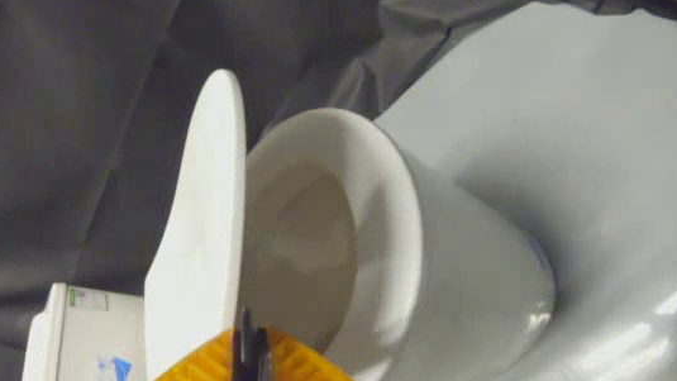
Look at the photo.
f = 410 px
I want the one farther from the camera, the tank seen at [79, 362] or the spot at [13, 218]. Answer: The spot at [13, 218]
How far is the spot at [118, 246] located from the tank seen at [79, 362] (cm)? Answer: 75.8 cm
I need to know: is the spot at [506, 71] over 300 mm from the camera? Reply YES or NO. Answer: YES
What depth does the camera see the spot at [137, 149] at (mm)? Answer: 945 mm
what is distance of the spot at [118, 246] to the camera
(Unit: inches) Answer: 43.8 in
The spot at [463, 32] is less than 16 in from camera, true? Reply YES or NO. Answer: NO
